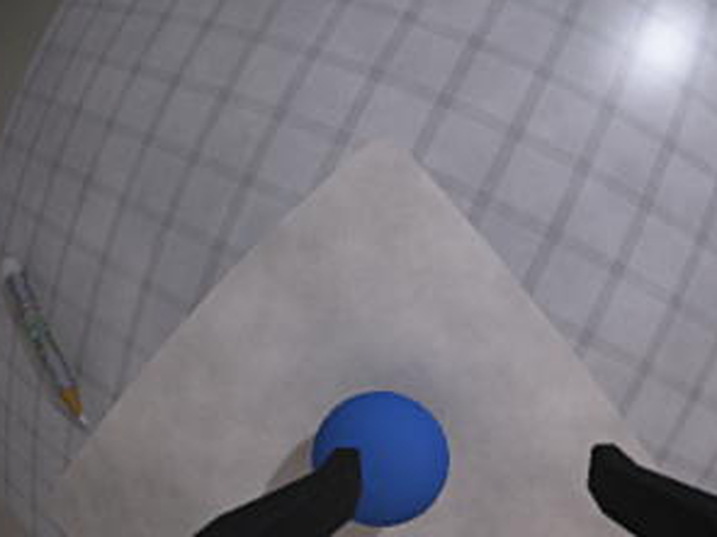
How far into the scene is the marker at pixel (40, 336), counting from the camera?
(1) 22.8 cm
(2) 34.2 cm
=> (1)
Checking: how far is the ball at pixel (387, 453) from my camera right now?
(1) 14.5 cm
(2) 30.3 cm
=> (1)
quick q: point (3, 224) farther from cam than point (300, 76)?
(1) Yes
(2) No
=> (1)
